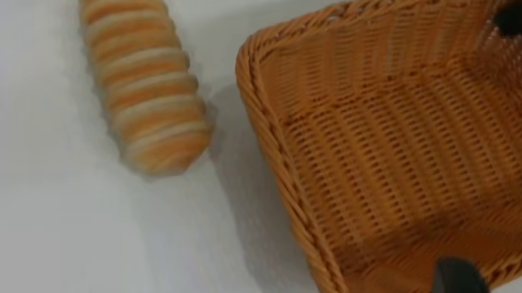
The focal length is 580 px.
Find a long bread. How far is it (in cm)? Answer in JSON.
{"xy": [144, 84], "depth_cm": 38.0}
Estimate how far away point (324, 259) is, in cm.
32.6
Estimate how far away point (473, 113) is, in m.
0.494
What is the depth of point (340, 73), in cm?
43.7
